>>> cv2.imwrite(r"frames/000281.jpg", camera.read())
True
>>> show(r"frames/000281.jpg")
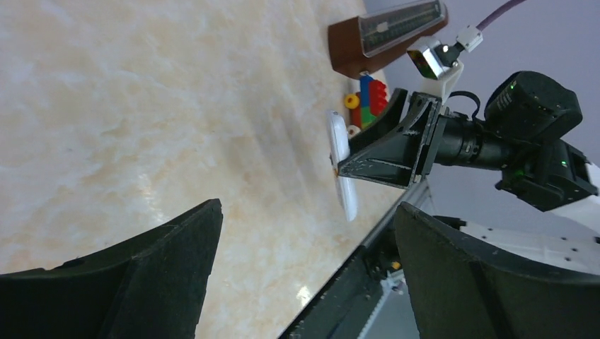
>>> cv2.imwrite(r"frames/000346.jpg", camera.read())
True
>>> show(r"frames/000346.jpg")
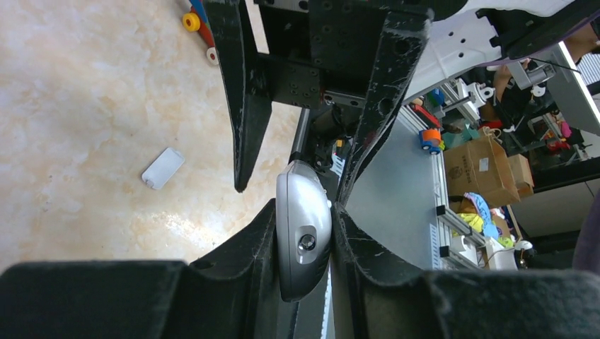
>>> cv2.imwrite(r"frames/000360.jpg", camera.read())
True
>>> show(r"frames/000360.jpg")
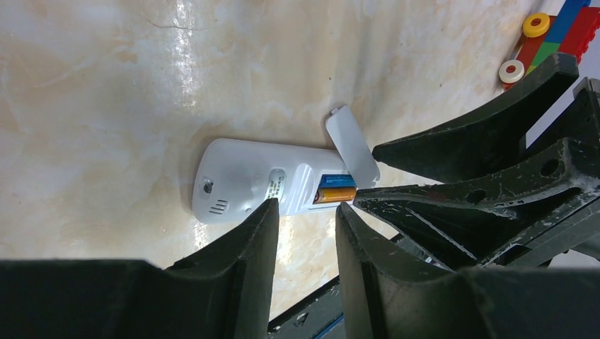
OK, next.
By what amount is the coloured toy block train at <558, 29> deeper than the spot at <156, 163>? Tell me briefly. About 9.5in.
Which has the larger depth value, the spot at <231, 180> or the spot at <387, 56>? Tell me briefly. Farther: the spot at <387, 56>
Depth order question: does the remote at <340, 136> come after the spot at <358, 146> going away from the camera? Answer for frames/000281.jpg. no
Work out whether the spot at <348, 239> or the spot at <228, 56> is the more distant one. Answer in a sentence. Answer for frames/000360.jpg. I think the spot at <228, 56>.
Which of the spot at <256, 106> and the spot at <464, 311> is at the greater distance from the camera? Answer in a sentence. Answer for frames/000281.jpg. The spot at <256, 106> is further.
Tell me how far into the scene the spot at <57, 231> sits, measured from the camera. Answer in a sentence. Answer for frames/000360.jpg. Its depth is about 4.7in.
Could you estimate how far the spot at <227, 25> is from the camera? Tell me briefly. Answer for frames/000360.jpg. Roughly 5.3in.
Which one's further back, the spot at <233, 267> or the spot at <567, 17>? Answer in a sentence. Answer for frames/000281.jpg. The spot at <567, 17> is the farther one.
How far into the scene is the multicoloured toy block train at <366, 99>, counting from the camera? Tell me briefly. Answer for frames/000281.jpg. 23.0in from the camera.
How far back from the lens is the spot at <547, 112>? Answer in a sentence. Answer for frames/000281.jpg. The depth is 11.3in.
